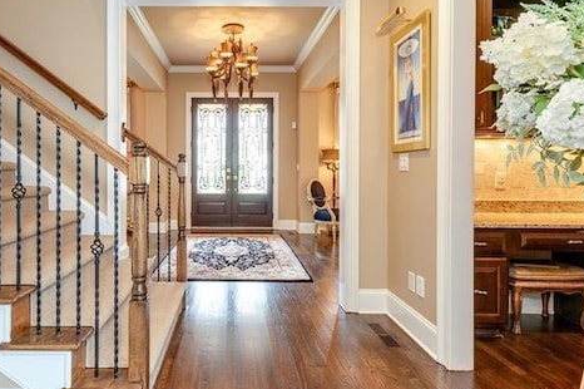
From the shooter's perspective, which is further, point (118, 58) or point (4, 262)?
point (118, 58)

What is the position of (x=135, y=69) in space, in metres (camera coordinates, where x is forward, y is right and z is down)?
(5.71, -2.20, -1.76)

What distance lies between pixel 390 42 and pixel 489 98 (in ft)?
2.72

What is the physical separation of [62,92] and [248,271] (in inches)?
102

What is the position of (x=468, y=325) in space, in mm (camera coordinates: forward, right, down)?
(2570, 989, 740)

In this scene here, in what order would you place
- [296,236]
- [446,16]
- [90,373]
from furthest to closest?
1. [296,236]
2. [446,16]
3. [90,373]

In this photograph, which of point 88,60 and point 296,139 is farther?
point 296,139

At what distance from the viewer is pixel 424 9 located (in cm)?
277

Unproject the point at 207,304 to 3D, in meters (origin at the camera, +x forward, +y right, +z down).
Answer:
(3.52, -0.71, 0.91)

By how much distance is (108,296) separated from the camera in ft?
7.72

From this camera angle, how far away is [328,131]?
814 centimetres

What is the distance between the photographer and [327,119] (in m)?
8.14

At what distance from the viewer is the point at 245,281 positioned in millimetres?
4257

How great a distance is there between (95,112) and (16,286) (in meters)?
1.71

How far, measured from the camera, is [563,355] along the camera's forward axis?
2.83 m

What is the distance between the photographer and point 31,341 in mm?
1746

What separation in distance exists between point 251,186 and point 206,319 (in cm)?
498

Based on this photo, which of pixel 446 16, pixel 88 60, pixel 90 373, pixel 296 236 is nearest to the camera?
pixel 90 373

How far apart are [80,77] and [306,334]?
2601 millimetres

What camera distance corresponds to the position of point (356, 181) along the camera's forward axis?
136 inches

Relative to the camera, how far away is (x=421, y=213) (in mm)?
2880

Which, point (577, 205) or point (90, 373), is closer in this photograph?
point (90, 373)

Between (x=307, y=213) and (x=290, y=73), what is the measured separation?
264cm
